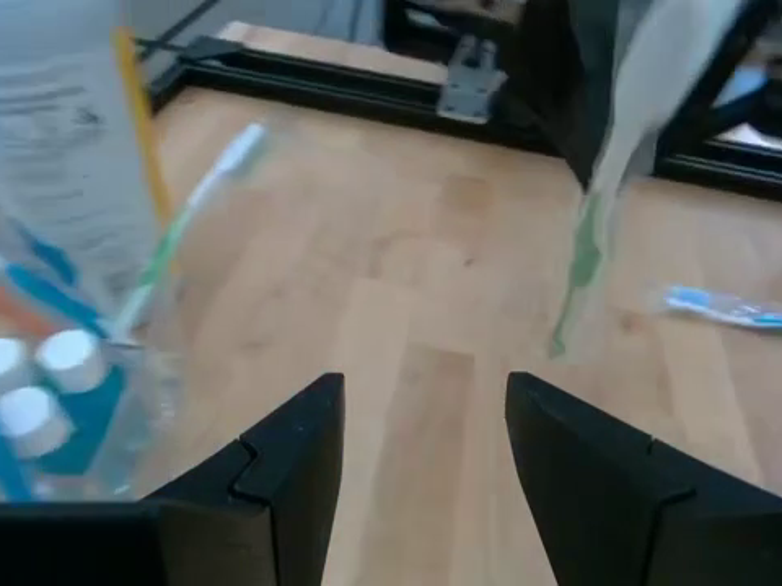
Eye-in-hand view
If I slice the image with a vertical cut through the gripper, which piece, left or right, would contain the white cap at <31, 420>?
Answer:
left
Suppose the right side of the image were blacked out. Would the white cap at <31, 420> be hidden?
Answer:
no
